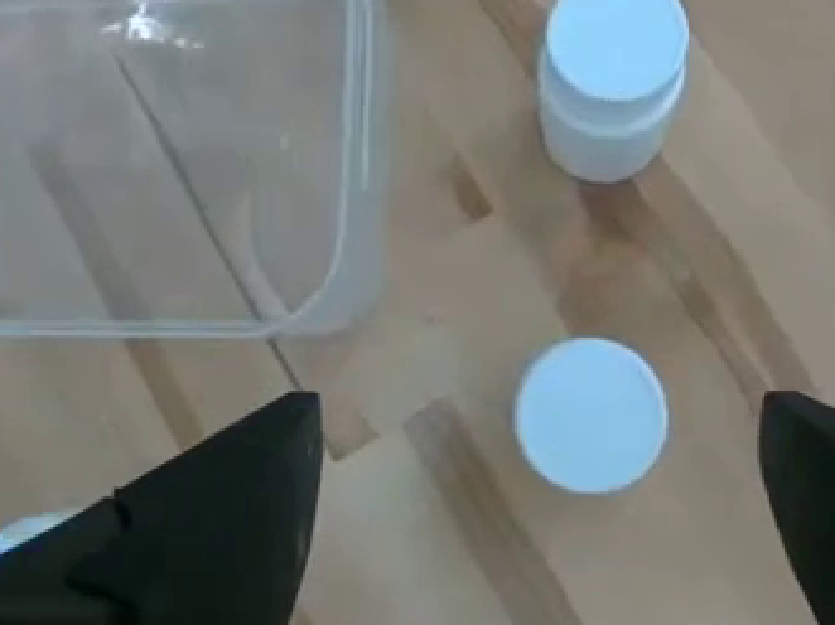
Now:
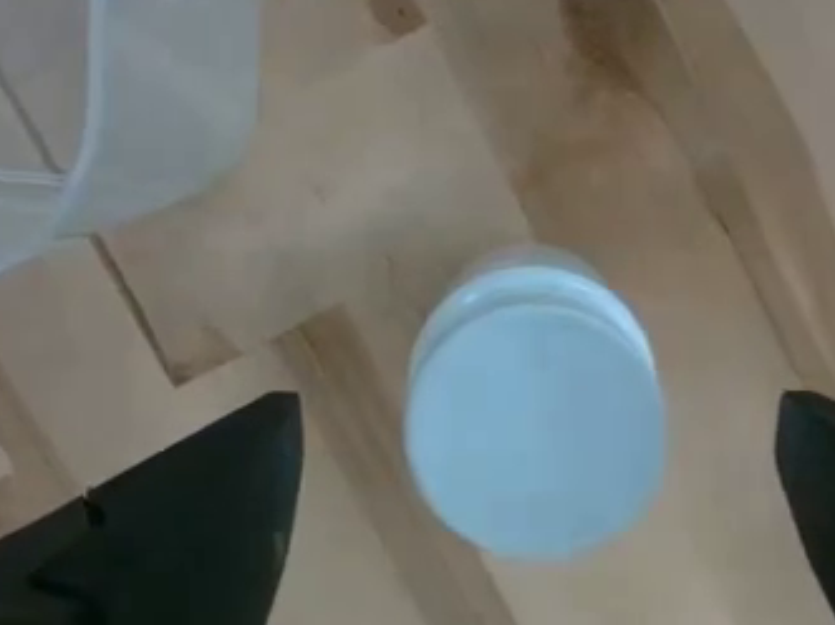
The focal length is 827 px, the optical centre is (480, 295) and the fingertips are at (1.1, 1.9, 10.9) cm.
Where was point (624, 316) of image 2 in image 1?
[642, 363]
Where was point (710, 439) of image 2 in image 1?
[705, 473]
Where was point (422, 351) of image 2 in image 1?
[513, 395]
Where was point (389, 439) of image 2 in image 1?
[485, 491]
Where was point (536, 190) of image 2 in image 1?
[572, 307]
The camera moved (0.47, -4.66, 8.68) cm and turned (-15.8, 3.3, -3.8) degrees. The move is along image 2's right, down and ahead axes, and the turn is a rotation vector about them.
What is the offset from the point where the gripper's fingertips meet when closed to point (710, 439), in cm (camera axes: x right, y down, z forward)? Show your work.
In image 1: (705, 473)
Lens distortion: small
With the camera's turn undone = (705, 473) rotated by (15.8, -3.3, 3.8) degrees = (646, 254)
Disparity in y = 254 - 439 = -185 px
Pixels from centre = 254 - 295 = -41 px
Depth = (focal length * move down - pixels from centre * move ahead) / disparity = (827 * (-4.66) - (-41) * 8.68) / (-185) = (-3853.82 - (-355.88)) / (-185) = -3497.94 / (-185) = 18.9 cm
Right of the camera = (x - centre x) * depth / focal length = (710 - 480) * 18.9 / 827 = 5.3 cm
Down from the camera = (y - centre y) * depth / focal length = (439 - 295) * 18.9 / 827 = 3.3 cm
From the fingertips = (right, down, depth) - fingertips = (5.3, 3.3, 18.9) - (1.1, 1.9, 10.9) = (4.2, 1.4, 8.0) cm
Would closing now pinch that exact spot? no
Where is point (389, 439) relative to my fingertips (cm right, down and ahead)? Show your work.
In image 1: (485, 491)
Lens distortion: small
With the camera's turn undone = (485, 491) rotated by (15.8, -3.3, 3.8) degrees = (432, 258)
Disparity in y = 258 - 439 = -181 px
Pixels from centre = 258 - 295 = -37 px
Depth = (focal length * move down - pixels from centre * move ahead) / disparity = (827 * (-4.66) - (-37) * 8.68) / (-181) = (-3853.82 - (-321.16)) / (-181) = -3532.66 / (-181) = 19.5 cm
Right of the camera = (x - centre x) * depth / focal length = (389 - 480) * 19.5 / 827 = -2.1 cm
Down from the camera = (y - centre y) * depth / focal length = (439 - 295) * 19.5 / 827 = 3.4 cm
From the fingertips = (right, down, depth) - fingertips = (-2.1, 3.4, 19.5) - (1.1, 1.9, 10.9) = (-3.2, 1.5, 8.6) cm
Would closing now pinch that exact spot? no
